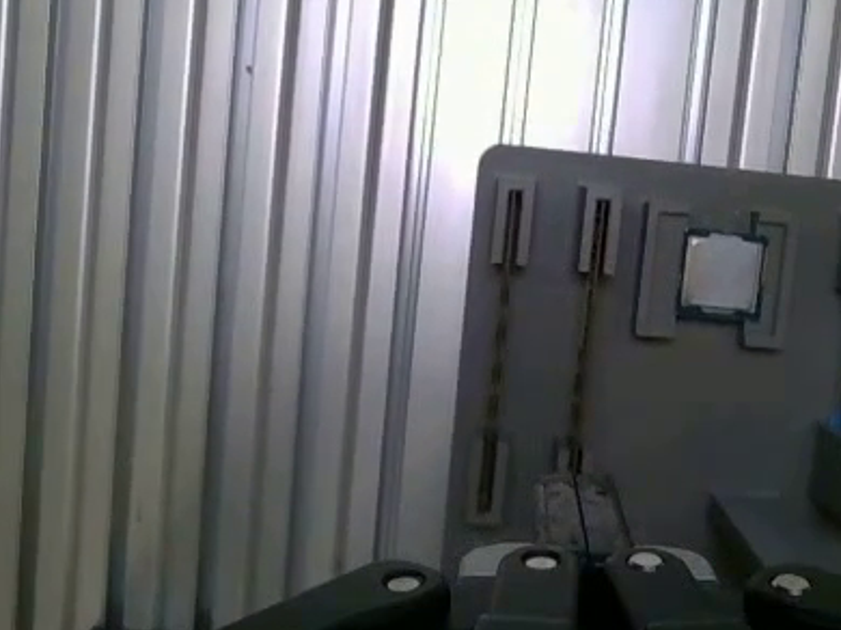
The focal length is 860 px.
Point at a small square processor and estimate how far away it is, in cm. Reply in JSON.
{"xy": [723, 275], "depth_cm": 35.6}
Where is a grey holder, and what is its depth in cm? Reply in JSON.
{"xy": [682, 436], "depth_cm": 37.2}
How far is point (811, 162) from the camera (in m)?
0.37
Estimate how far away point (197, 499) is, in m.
0.38
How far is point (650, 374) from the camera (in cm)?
36.9
